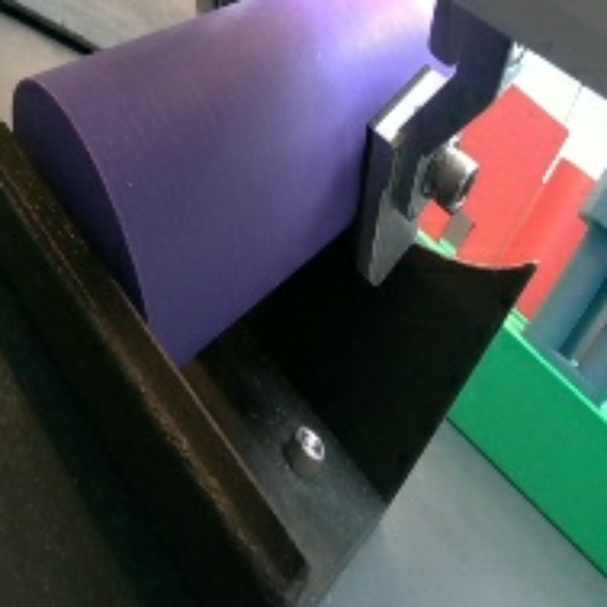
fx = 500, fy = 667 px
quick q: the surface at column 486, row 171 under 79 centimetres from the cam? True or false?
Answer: True
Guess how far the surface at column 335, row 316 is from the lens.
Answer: Its depth is about 16.2 centimetres.
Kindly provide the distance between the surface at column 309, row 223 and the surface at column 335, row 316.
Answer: It's about 5.5 centimetres.
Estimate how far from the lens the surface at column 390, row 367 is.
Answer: Somewhere near 15.4 centimetres.
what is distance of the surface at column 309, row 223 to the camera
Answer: About 11.0 centimetres from the camera.
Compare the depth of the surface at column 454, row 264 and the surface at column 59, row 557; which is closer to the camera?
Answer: The surface at column 59, row 557, it seems.
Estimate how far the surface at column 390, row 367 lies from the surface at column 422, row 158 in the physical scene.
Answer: roughly 6.0 centimetres
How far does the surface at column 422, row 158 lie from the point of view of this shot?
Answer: Estimated at 10.8 centimetres.
